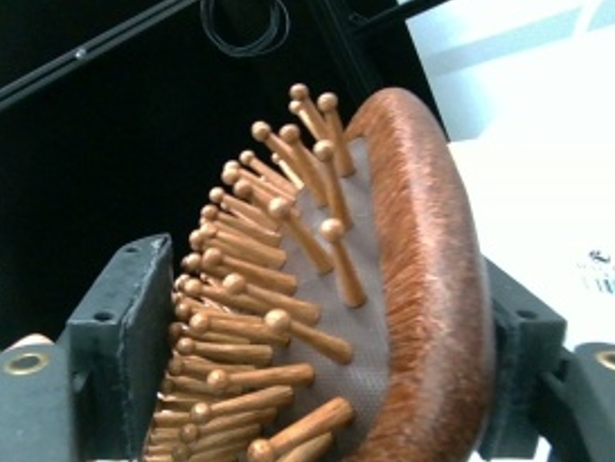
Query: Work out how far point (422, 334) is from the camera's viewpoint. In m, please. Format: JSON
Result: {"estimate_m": 0.071}
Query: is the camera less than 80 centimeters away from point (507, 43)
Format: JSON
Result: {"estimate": false}
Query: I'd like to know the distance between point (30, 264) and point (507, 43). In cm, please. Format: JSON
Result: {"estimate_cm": 143.9}
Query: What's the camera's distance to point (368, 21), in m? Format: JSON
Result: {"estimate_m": 1.435}
